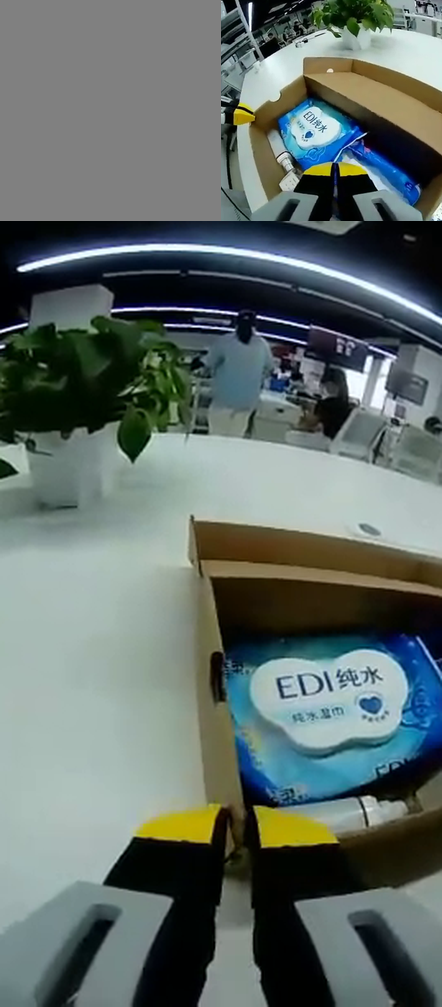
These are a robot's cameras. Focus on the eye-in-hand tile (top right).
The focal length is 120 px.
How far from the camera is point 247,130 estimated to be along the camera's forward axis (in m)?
0.332

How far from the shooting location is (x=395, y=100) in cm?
17.4

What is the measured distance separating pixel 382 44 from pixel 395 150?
55.1cm

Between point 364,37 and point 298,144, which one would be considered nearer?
point 298,144

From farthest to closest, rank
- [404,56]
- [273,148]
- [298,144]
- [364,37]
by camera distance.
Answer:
1. [364,37]
2. [404,56]
3. [273,148]
4. [298,144]

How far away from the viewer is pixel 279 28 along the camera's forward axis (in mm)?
4513

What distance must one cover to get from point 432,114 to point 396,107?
83mm

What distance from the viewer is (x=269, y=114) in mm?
232

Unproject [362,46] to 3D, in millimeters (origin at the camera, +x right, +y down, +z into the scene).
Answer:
(139, -295, 481)

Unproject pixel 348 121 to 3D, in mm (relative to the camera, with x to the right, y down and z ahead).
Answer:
(25, 17, 177)

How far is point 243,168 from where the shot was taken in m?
0.229

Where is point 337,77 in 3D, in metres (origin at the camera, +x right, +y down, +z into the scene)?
(0.013, -0.071, 0.252)

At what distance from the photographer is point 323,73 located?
27.1 centimetres

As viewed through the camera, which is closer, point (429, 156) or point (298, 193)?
point (298, 193)

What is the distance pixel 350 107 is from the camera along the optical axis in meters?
0.163

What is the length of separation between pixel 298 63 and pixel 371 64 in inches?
17.49

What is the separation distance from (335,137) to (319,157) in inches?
1.42

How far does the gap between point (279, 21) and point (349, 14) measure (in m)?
6.307

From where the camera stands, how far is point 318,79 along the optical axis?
8.65 inches

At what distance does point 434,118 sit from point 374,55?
364 mm

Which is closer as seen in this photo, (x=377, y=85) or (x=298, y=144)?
(x=298, y=144)

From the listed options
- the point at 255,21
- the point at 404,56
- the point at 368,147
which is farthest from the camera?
the point at 255,21

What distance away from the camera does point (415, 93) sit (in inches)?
7.96
